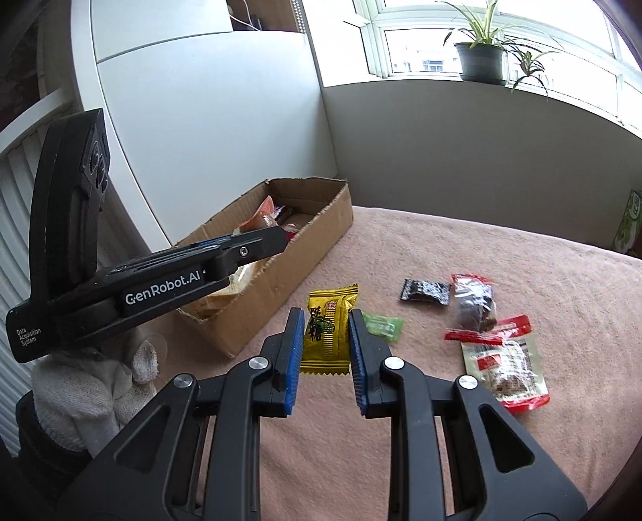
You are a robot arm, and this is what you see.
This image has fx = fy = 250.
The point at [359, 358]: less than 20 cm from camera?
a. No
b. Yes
b
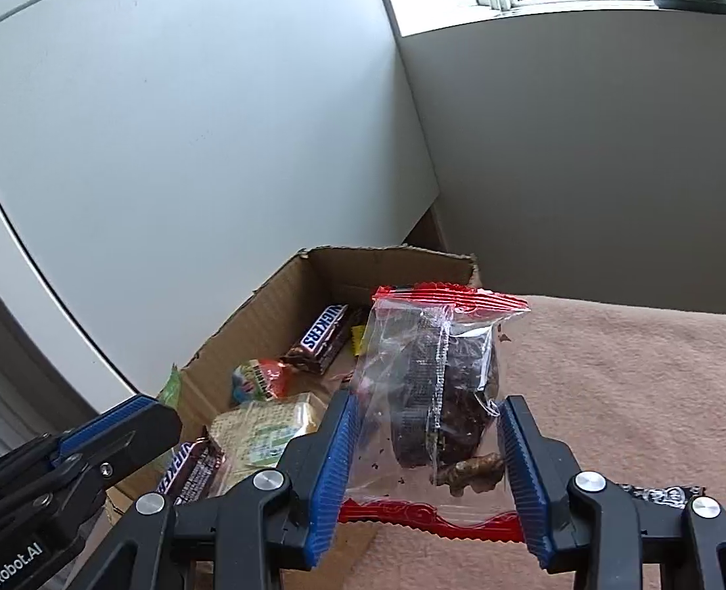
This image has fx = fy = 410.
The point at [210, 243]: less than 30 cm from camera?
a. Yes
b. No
b
